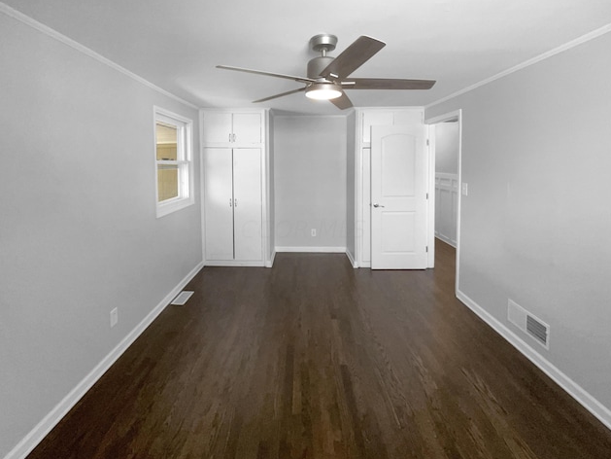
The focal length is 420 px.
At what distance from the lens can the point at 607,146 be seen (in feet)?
7.69

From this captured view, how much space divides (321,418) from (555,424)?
1.28m

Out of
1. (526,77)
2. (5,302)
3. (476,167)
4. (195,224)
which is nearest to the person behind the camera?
(5,302)

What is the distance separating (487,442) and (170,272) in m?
3.36

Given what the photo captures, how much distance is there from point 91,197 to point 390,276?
3.69 m

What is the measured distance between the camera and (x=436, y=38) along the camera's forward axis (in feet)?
8.18

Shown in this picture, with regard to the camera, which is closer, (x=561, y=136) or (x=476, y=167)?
(x=561, y=136)

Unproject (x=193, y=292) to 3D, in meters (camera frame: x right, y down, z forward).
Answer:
(-1.26, 0.70, 4.74)

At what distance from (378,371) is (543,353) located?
1166mm

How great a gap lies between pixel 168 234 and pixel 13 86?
2496 mm

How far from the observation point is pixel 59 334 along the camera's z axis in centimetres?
238

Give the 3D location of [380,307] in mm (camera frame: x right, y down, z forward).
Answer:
(747, 782, 4221)

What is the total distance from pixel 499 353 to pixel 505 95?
6.62ft

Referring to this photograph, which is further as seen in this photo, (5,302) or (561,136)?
(561,136)

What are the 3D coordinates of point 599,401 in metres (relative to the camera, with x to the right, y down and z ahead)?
(1.67, 0.97, 2.40)

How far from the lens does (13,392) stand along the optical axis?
1.99 metres

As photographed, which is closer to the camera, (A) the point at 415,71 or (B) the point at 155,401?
(B) the point at 155,401

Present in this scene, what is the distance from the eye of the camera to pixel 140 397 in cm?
257

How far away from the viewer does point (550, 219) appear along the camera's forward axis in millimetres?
2861

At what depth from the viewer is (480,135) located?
12.6 feet

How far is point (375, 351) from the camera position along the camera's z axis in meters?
3.23

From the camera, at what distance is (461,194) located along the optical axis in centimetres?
429

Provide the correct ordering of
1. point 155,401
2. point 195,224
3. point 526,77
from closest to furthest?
1. point 155,401
2. point 526,77
3. point 195,224
